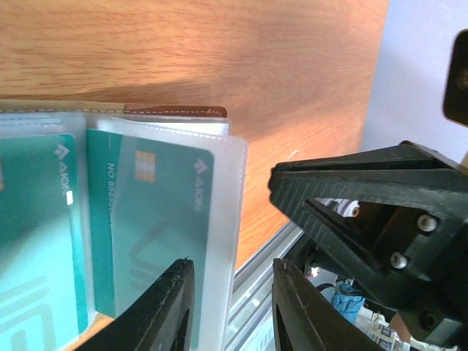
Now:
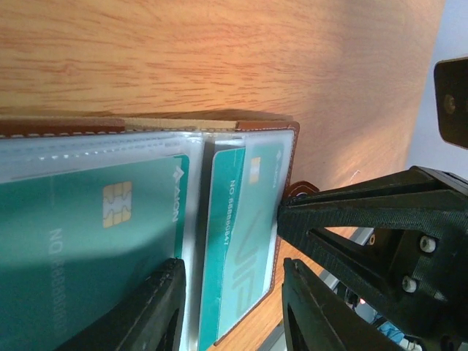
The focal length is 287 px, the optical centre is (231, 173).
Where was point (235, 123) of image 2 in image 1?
[123, 105]
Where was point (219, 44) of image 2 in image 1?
[98, 31]
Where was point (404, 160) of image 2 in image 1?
[358, 142]
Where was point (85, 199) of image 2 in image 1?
out of view
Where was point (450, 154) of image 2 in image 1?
[400, 135]
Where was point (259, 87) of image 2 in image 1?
[155, 71]
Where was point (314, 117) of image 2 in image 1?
[231, 99]
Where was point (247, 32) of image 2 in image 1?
[133, 20]
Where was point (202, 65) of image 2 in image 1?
[81, 51]
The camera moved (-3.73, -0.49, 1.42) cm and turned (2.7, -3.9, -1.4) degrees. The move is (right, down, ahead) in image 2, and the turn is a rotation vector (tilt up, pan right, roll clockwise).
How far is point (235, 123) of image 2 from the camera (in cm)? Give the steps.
Match in image 1: (123, 105)
Lens distortion: small
Corrected for the turn = (123, 105) rotated by (-2.7, 3.9, 1.4) degrees = (147, 118)
Shift in x = 147 - 235 = -88 px
Pixels from centre = 147 - 231 = -84 px
Depth = (focal length * move right - pixels from centre * move ahead) / shift = (287 * (-3.73) - (-84) * 1.42) / (-88) = (-1070.51 - (-119.28)) / (-88) = -951.23 / (-88) = 10.8 cm
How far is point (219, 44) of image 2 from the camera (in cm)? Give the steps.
Match in image 1: (98, 31)
Lens distortion: small
Corrected for the turn = (98, 31) rotated by (-2.7, 3.9, 1.4) degrees = (127, 48)
Shift in x = 127 - 219 = -92 px
Pixels from centre = 127 - 231 = -104 px
Depth = (focal length * move right - pixels from centre * move ahead) / shift = (287 * (-3.73) - (-104) * 1.42) / (-92) = (-1070.51 - (-147.68)) / (-92) = -922.83 / (-92) = 10.0 cm
